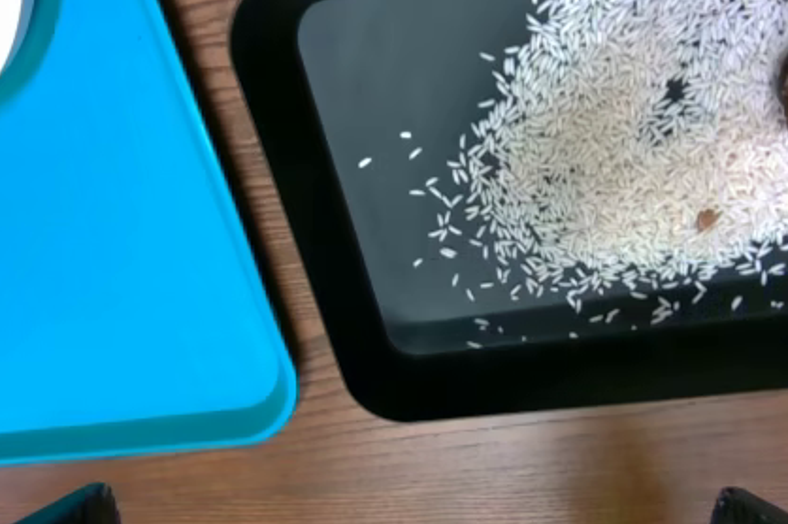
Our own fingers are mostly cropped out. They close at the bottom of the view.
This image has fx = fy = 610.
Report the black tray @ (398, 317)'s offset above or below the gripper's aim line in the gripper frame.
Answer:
6.3 cm down.
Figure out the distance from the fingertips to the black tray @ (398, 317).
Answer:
20.5 cm.
